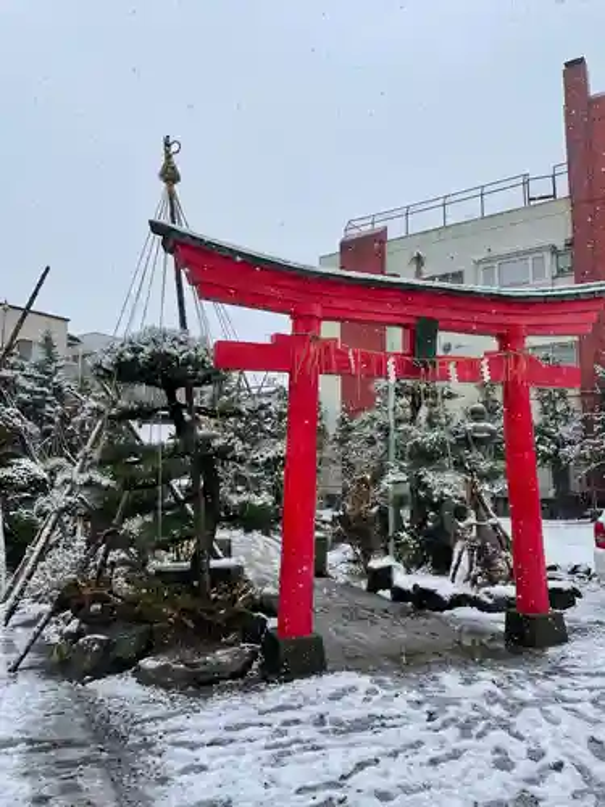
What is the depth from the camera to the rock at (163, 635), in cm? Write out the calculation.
Edge pixels: (159, 622), (159, 650)
Real size across the line of sight ≈ 28.0 cm
Size in pixels = 650 - 622 = 28 px
Focal length ≈ 680 px
Distance from the camera = focal length * real size / size in pixels = 680 * 28.0 / 28 = 680.0 cm
